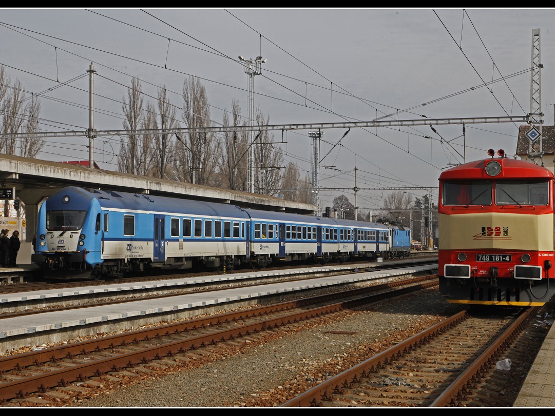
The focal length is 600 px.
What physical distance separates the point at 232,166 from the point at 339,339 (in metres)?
39.2

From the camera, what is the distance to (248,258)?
30060mm

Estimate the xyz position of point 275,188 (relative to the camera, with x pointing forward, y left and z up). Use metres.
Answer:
(61.00, 0.21, 1.98)

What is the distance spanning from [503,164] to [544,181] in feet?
3.04

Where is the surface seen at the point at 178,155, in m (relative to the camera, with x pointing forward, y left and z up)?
(47.41, 7.80, 4.16)

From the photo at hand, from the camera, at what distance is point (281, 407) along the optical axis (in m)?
5.92

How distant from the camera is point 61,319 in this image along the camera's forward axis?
35.8 feet

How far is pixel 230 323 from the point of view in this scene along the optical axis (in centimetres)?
1269

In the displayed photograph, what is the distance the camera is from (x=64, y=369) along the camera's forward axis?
7616 millimetres

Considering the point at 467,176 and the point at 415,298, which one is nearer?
the point at 467,176

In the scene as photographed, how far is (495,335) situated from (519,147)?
2118 inches

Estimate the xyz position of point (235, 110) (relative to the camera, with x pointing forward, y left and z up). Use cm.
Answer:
(5131, 354, 832)

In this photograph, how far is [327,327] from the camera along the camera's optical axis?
1266 cm

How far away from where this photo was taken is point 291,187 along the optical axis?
72426 mm

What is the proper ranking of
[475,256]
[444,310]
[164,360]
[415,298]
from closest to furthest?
[164,360] < [475,256] < [444,310] < [415,298]

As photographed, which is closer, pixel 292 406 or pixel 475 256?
pixel 292 406

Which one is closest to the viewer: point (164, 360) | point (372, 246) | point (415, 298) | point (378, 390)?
point (378, 390)

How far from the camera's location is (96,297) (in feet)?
52.4

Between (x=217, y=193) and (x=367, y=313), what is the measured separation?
1921cm

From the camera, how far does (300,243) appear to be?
35115 mm

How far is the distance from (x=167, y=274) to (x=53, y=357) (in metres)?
16.4

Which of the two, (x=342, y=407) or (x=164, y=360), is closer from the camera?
(x=342, y=407)

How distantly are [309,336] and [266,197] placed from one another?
93.6ft
